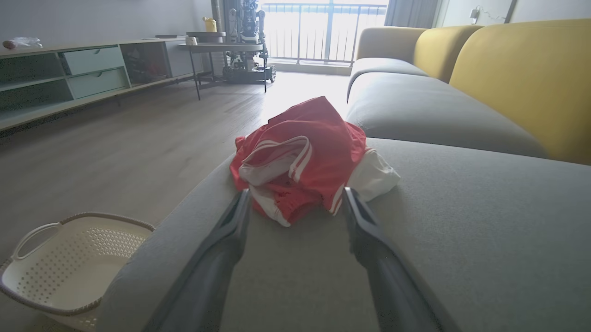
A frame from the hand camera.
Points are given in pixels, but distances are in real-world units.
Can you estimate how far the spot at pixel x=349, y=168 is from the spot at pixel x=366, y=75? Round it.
Approx. 1.3 m
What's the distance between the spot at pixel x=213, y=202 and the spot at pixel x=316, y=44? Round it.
Approx. 3.7 m
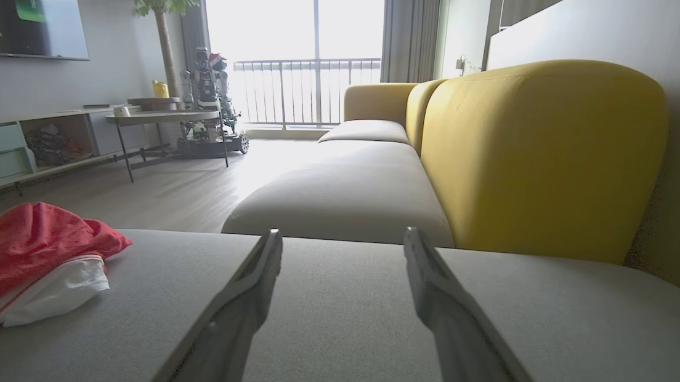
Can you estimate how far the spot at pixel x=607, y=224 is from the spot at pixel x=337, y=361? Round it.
Approx. 0.5 m
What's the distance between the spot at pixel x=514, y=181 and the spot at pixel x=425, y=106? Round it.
Approx. 1.2 m
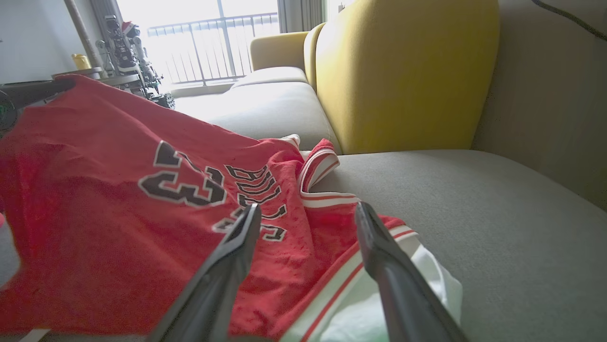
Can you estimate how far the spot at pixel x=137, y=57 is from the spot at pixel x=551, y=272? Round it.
Approx. 3.2 m
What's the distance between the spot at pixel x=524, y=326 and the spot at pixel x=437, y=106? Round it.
Approx. 0.4 m
